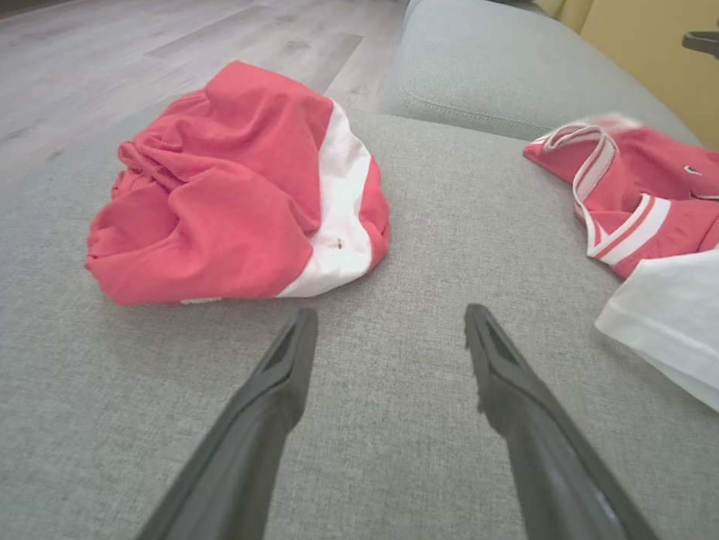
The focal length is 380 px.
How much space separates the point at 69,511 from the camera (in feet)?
0.43

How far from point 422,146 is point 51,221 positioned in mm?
278

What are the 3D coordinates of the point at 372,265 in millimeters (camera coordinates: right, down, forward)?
(7, -2, 205)

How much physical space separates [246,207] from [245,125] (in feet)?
0.26

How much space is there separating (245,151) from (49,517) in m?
0.19

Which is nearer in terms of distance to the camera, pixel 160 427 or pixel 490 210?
pixel 160 427

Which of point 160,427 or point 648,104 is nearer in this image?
point 160,427

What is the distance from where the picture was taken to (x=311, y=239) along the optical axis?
8.34 inches

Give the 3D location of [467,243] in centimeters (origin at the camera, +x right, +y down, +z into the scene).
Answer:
(6.9, -1.7, 23.7)

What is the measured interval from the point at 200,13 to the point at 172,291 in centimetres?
246.5

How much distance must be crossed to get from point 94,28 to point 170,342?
2.12 meters

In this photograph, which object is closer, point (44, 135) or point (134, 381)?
point (134, 381)

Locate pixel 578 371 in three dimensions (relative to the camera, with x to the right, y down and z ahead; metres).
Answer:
(0.110, 0.051, 0.178)

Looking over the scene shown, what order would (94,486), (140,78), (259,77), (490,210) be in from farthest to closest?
(140,78) → (490,210) → (259,77) → (94,486)

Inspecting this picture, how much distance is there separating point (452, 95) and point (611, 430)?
52.9cm

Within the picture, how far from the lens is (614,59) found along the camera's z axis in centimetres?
101.4

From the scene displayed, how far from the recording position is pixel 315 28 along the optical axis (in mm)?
2130

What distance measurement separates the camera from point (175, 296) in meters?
0.16

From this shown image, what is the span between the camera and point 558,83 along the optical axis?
24.04 inches

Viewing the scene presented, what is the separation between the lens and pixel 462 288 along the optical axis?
0.21m

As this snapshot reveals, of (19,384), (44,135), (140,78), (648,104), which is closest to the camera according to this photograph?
(19,384)

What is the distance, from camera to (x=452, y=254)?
0.23m

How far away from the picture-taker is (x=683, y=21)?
75.5 cm
